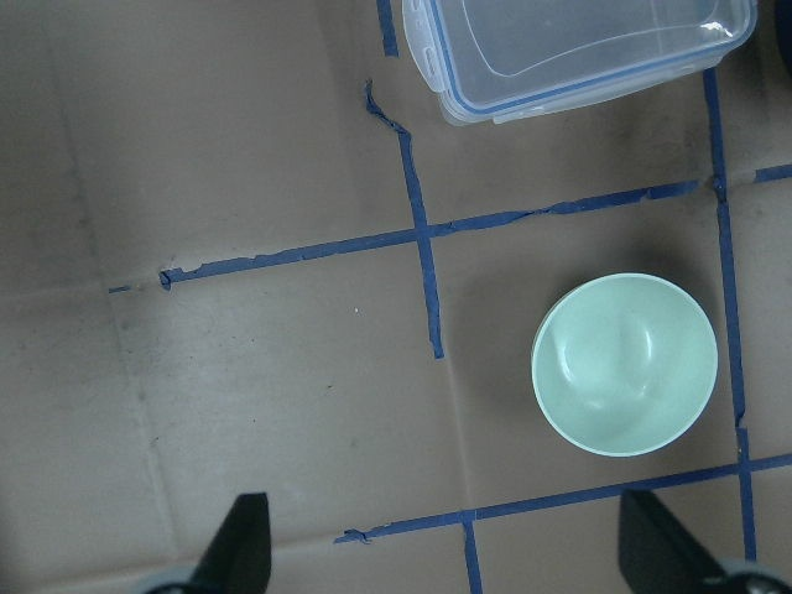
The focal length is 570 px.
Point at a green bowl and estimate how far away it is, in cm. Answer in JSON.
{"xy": [625, 349], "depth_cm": 46.0}
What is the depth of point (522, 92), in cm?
36.4
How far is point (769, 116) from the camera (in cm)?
44.3
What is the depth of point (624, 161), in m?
0.446
